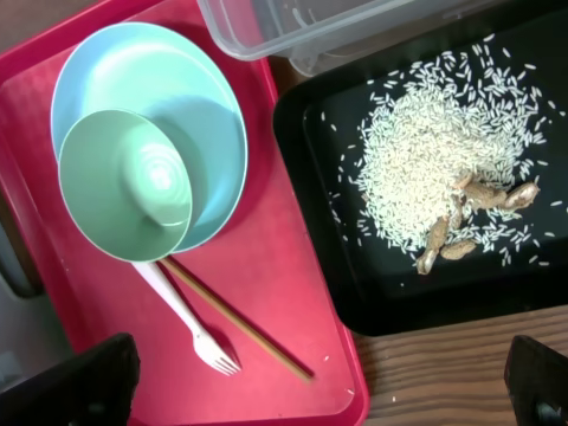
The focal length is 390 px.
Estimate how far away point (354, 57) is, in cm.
26.2
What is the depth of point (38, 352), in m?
0.393
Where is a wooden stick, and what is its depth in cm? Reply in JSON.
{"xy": [176, 270], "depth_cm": 35.5}
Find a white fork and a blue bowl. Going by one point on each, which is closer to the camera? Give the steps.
White fork: pixel (215, 359), depth: about 37.1 cm
Blue bowl: pixel (137, 70), depth: about 31.1 cm
Compare the depths: 31.1 < 37.1
Closer: blue bowl
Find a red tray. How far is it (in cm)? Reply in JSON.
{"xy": [256, 264], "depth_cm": 33.6}
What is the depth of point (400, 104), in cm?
27.3
